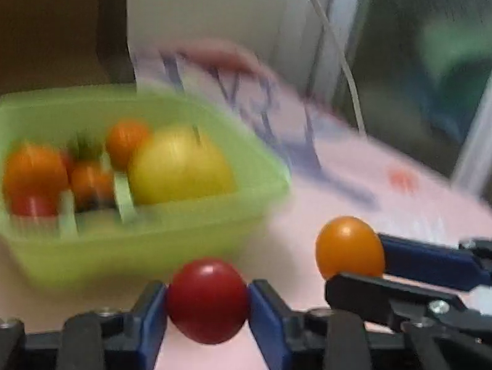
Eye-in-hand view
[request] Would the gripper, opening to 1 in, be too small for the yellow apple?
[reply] yes
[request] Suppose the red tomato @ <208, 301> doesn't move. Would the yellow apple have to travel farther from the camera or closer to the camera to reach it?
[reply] closer
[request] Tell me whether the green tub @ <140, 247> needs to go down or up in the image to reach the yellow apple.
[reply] up
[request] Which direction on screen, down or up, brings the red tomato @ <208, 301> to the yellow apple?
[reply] up
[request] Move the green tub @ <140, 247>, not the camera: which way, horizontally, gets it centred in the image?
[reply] right
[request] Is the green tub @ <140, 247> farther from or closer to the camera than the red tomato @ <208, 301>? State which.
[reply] farther
